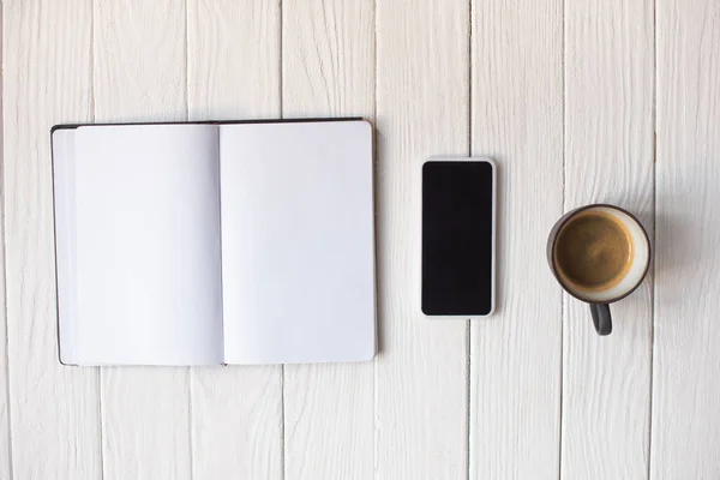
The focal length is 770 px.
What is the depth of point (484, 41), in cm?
68.8
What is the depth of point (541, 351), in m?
0.696
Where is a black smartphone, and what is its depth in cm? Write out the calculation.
Location: (459, 237)
Edges: (457, 317), (460, 157)
Span in the image = √((460 − 457)² + (317 − 157)²) = 160 px
Real span ≈ 14.1 cm
Distance from the camera = focal length × real span ÷ span in the image = 770 × 14.1 ÷ 160 = 67.9 cm
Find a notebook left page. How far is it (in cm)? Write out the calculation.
Location: (147, 245)
Edges: (144, 125), (149, 363)
Span in the image = √((149 − 144)² + (363 − 125)²) = 238 px
Real span ≈ 21.1 cm
Distance from the camera = focal length × real span ÷ span in the image = 770 × 21.1 ÷ 238 = 68.3 cm
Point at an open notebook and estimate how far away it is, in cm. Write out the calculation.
Location: (215, 244)
Edges: (57, 244), (373, 241)
Span in the image = √((373 − 57)² + (244 − 241)²) = 316 px
Real span ≈ 28.1 cm
Distance from the camera = focal length × real span ÷ span in the image = 770 × 28.1 ÷ 316 = 68.5 cm
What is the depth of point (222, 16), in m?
0.692
